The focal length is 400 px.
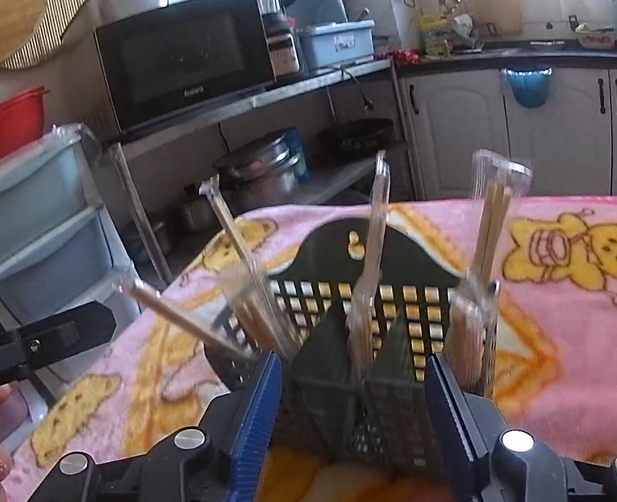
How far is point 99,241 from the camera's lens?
0.81 meters

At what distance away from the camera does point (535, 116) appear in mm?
1225

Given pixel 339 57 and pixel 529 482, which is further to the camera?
pixel 339 57

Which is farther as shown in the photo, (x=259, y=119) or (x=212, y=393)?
(x=259, y=119)

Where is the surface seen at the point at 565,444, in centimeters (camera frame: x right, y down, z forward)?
(17.4, 13.4, 21.2)

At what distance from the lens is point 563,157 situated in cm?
123.0

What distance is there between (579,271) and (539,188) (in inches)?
46.81

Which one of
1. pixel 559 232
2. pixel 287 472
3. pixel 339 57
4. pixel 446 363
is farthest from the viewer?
pixel 339 57

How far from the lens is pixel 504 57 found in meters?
1.19

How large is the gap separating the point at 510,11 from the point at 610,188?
0.99 meters

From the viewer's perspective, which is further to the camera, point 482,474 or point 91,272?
point 91,272

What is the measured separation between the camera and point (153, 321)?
1.750 feet

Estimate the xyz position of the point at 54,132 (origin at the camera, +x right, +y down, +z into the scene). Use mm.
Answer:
(-500, -230, 643)

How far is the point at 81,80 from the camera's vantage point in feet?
2.69

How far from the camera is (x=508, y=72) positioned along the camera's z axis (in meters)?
1.13

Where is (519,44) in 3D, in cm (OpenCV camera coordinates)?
(94.6, -97.4, 149.6)

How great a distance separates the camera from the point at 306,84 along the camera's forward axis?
44.33 inches

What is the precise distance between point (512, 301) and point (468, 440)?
1.099ft

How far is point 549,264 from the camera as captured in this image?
15.53 inches

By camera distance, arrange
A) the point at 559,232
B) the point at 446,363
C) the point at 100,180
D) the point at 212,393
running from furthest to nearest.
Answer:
the point at 100,180, the point at 559,232, the point at 212,393, the point at 446,363

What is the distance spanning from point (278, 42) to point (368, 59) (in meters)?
0.51

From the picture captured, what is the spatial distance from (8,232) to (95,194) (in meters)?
0.23

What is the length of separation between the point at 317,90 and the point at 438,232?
1.37 metres
